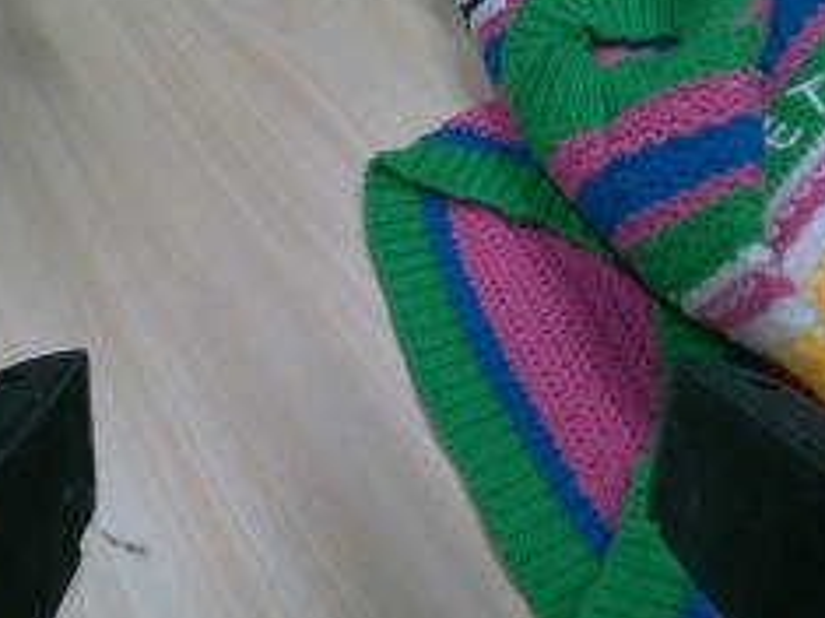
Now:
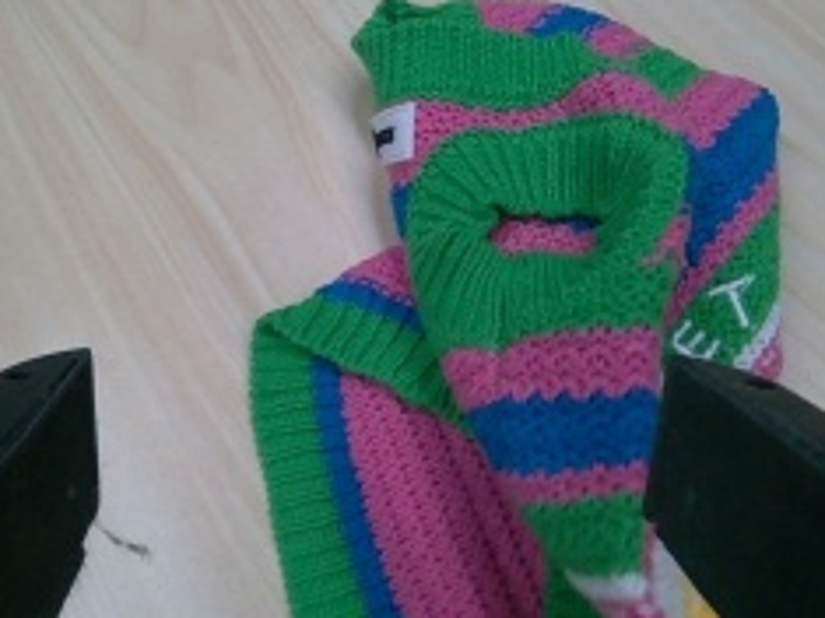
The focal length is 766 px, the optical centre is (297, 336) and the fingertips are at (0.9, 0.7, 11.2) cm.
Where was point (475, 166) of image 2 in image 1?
[565, 2]
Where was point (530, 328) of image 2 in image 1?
[633, 98]
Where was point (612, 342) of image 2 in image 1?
[714, 85]
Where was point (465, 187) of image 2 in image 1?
[557, 19]
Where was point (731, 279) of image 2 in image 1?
[806, 79]
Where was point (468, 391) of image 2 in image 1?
[578, 169]
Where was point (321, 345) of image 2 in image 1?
[429, 178]
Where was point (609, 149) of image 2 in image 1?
out of view
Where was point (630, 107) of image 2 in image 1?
out of view
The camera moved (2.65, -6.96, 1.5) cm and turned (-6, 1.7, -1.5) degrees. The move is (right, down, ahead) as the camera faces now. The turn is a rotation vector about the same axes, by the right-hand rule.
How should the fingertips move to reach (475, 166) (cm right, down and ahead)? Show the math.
Same point in image 1: (565, 2)
Lens distortion: small
Corrected for the turn = (565, 2) rotated by (6, -1.7, 1.5) degrees = (563, -87)
Shift in y = -87 − 166 = -253 px
Pixels from centre = -87 − 336 = -423 px
Depth = (focal length × move down − pixels from centre × move ahead) ÷ shift = (766 × (-6.96) − (-423) × 1.5) ÷ (-253) = (-5331.36 − (-634.5)) ÷ (-253) = -4696.86 ÷ (-253) = 18.6 cm
Right of the camera = (x − centre x) × depth ÷ focal length = (475 − 297) × 18.6 ÷ 766 = 4.3 cm
Down from the camera = (y − centre y) × depth ÷ focal length = (166 − 336) × 18.6 ÷ 766 = -4.1 cm
From the fingertips = (right, down, depth) − fingertips = (4.3, -4.1, 18.6) − (0.9, 0.7, 11.2) = (3.4, -4.8, 7.4) cm
If I closed now, would that point be between the fingertips? no
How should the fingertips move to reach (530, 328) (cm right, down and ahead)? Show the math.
Same point in image 1: (633, 98)
Lens distortion: small
Corrected for the turn = (633, 98) rotated by (6, -1.7, 1.5) degrees = (626, 19)
Shift in y = 19 − 328 = -309 px
Pixels from centre = 19 − 336 = -317 px
Depth = (focal length × move down − pixels from centre × move ahead) ÷ shift = (766 × (-6.96) − (-317) × 1.5) ÷ (-309) = (-5331.36 − (-475.5)) ÷ (-309) = -4855.86 ÷ (-309) = 15.7 cm
Right of the camera = (x − centre x) × depth ÷ focal length = (530 − 297) × 15.7 ÷ 766 = 4.8 cm
Down from the camera = (y − centre y) × depth ÷ focal length = (328 − 336) × 15.7 ÷ 766 = -0.2 cm
From the fingertips = (right, down, depth) − fingertips = (4.8, -0.2, 15.7) − (0.9, 0.7, 11.2) = (3.9, -0.9, 4.5) cm
If I closed now, would that point be between the fingertips? no
